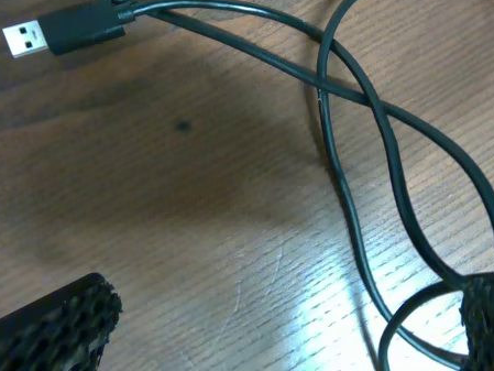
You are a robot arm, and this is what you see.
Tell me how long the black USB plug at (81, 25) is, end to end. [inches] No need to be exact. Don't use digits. Two inches.
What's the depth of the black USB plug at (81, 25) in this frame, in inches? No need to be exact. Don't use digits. Six inches.
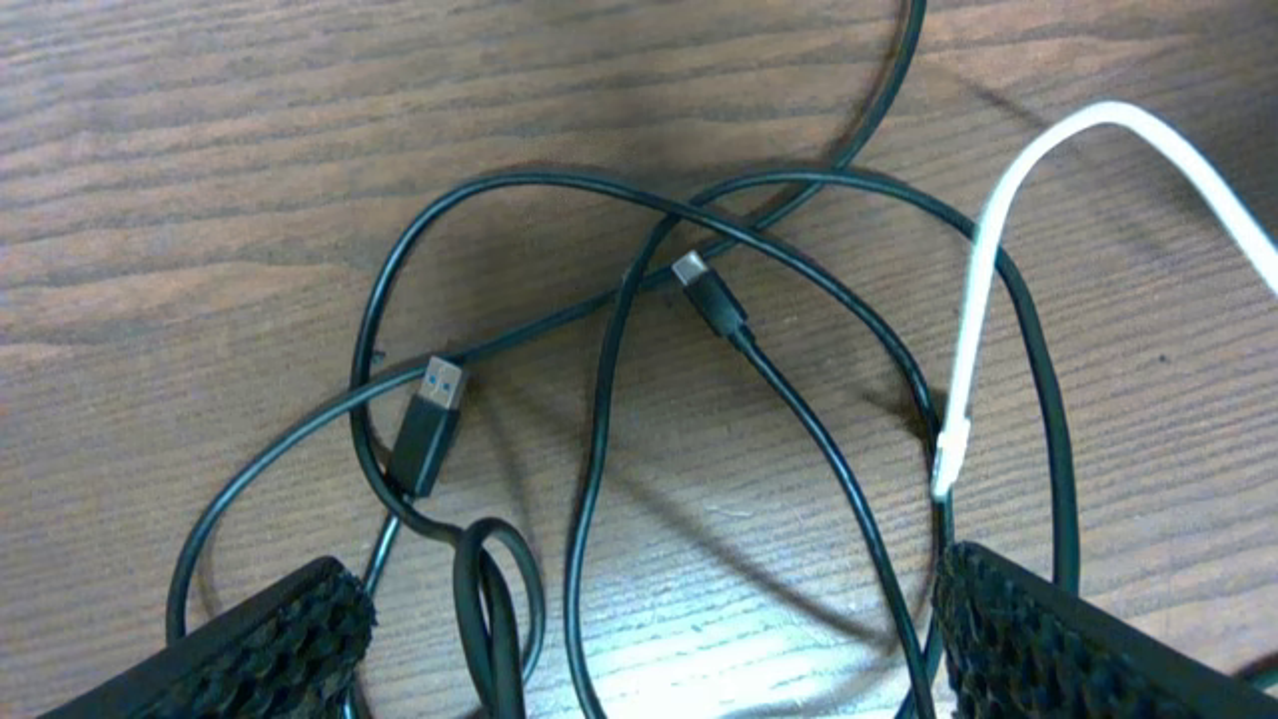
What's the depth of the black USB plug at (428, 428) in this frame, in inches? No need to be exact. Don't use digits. Seven inches.
